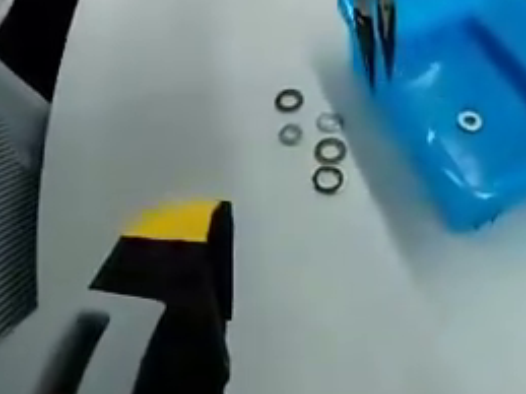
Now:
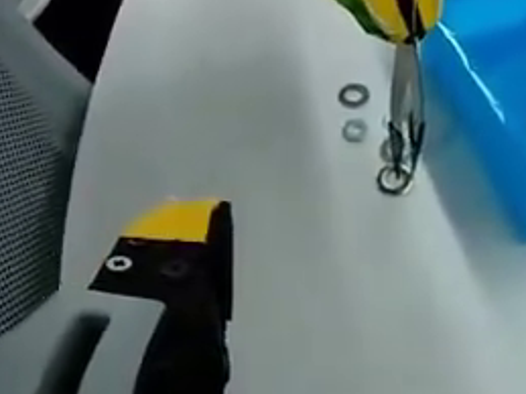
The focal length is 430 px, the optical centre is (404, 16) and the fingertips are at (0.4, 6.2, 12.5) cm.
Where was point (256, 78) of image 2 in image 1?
[199, 90]
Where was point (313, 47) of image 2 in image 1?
[251, 55]
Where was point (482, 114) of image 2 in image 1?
[411, 113]
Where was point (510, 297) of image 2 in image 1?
[445, 288]
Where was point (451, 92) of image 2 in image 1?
[382, 92]
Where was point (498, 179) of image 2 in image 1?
[426, 176]
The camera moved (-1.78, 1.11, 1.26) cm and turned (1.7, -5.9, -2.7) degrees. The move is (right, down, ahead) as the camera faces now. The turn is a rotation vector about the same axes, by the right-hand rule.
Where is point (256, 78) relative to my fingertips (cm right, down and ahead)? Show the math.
Match in image 1: (199, 90)
Lens distortion: too large to triangulate
Estimated depth: about 27.5 cm
Right of the camera: about -9.9 cm
Down from the camera: about 4.2 cm
From the fingertips = (right, down, depth) - fingertips = (-9.9, 4.2, 27.5) - (0.4, 6.2, 12.5) = (-10.3, -2.0, 15.0) cm
Is that point where the fingertips would close? no
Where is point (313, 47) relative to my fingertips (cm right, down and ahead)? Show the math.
Match in image 1: (251, 55)
Lens distortion: too large to triangulate
Estimated depth: about 30.2 cm
Right of the camera: about -6.5 cm
Down from the camera: about 2.3 cm
From the fingertips = (right, down, depth) - fingertips = (-6.5, 2.3, 30.2) - (0.4, 6.2, 12.5) = (-6.9, -3.9, 17.7) cm
Is that point where the fingertips would close? no
